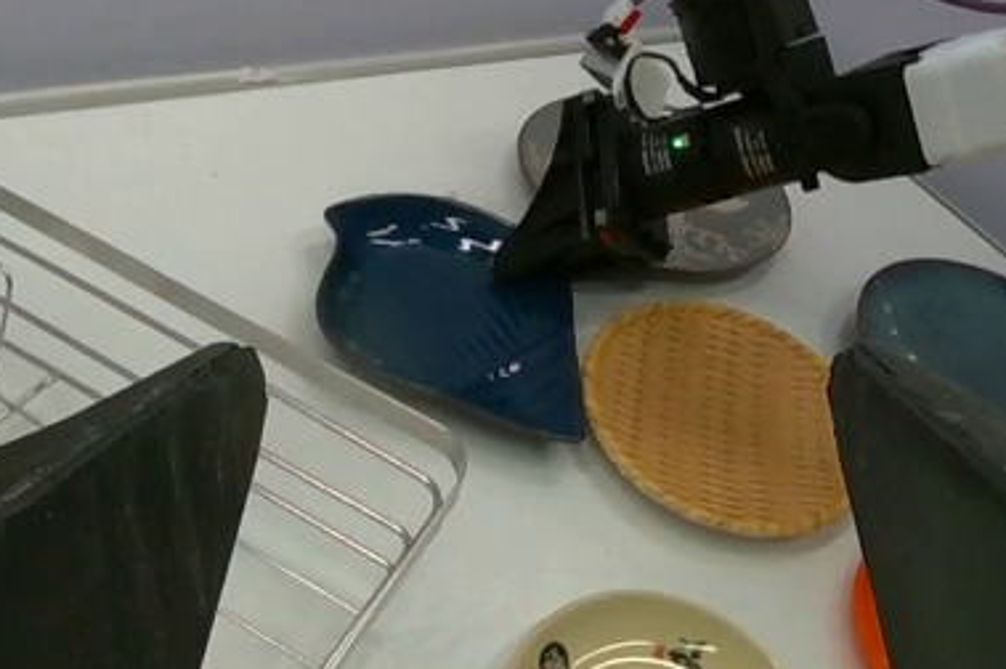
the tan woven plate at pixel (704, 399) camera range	625 mm.
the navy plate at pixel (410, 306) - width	151 mm.
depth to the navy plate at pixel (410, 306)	603 mm.
